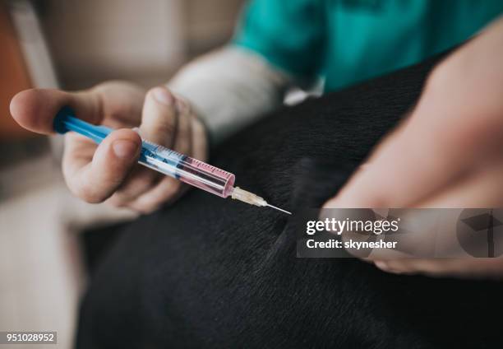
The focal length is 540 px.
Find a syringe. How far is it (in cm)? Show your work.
Position in the image: (168, 162)
Endpoints: (57, 116), (290, 213)
Span in the image = sqrt((290 - 57)^2 + (213 - 116)^2) = 252 px
Actual span: about 13.0 cm
Depth = focal length * actual span / span in the image = 540 * 13.0 / 252 = 27.9 cm
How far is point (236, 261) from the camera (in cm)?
25.7
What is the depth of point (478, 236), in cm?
22.4
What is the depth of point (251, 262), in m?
0.252
